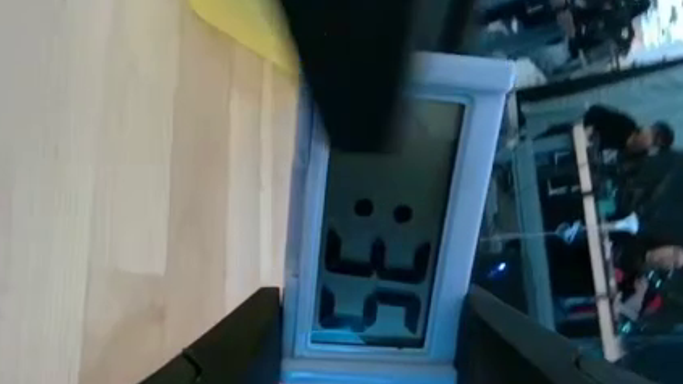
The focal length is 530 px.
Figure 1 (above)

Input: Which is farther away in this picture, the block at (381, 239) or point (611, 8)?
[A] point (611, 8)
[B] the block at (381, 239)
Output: [A] point (611, 8)
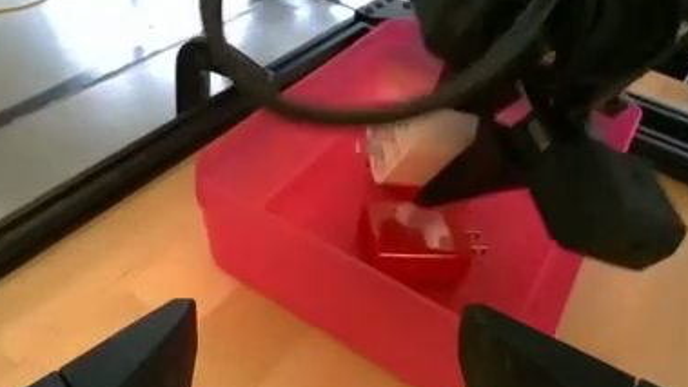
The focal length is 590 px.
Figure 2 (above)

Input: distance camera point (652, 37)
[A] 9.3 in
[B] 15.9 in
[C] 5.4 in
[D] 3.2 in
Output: [A] 9.3 in
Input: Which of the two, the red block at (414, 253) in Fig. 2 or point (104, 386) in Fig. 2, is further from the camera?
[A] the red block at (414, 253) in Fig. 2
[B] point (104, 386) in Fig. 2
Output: [A] the red block at (414, 253) in Fig. 2
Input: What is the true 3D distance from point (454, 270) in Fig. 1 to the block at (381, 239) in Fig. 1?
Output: 0.6 in
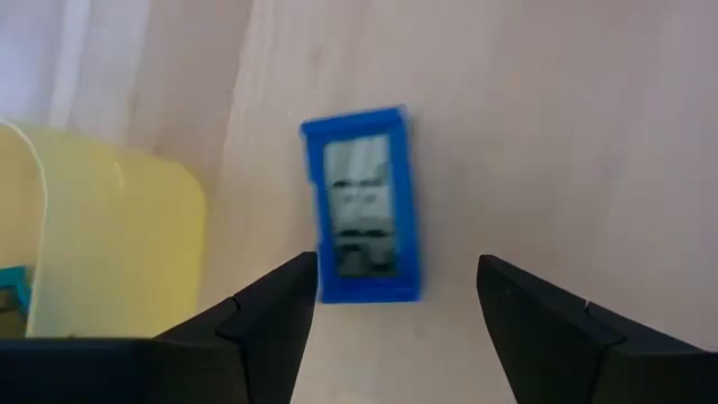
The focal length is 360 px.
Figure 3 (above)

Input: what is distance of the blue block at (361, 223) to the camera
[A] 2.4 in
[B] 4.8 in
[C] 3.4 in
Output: [B] 4.8 in
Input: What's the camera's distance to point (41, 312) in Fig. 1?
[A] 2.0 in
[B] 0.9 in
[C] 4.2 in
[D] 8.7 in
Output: [D] 8.7 in
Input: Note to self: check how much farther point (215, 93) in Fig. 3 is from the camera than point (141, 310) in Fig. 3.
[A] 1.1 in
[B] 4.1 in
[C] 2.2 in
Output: [A] 1.1 in
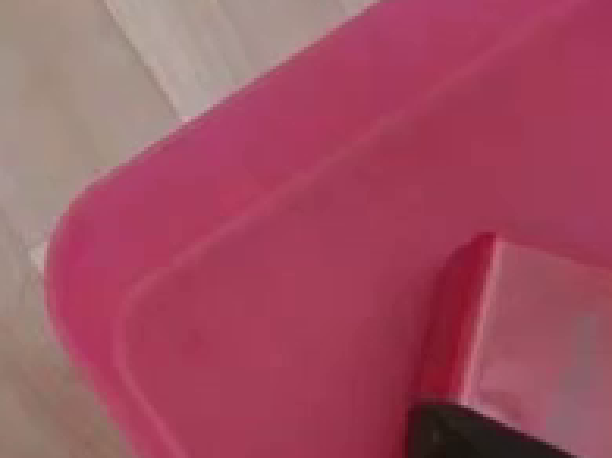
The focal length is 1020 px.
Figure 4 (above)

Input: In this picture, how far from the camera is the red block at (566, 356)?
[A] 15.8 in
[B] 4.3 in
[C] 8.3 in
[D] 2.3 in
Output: [C] 8.3 in
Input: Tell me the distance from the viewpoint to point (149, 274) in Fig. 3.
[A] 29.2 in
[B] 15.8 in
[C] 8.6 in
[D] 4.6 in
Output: [D] 4.6 in
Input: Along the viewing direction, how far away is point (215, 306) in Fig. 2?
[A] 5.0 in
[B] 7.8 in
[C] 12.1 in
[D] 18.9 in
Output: [C] 12.1 in
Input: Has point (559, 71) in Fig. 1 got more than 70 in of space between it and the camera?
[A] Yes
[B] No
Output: [A] Yes
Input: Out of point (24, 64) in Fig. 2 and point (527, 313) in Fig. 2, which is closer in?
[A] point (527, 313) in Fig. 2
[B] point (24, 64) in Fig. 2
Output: [A] point (527, 313) in Fig. 2
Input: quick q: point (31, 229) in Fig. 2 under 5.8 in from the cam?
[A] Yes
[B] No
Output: [B] No
